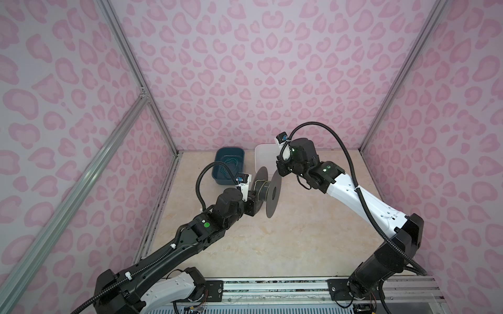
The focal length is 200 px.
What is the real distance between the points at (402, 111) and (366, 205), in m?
0.748
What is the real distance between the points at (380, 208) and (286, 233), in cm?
50.6
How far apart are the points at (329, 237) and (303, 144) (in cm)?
54.1
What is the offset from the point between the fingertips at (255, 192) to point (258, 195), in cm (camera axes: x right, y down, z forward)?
1.3, 1.5, 2.2
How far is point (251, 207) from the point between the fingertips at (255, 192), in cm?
10.7
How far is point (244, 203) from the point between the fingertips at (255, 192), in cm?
11.7
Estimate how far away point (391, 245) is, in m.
0.395
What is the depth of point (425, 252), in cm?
80.8
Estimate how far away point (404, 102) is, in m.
0.913
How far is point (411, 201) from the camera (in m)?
0.900
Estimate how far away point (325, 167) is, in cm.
54.9
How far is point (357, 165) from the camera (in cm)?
116.8
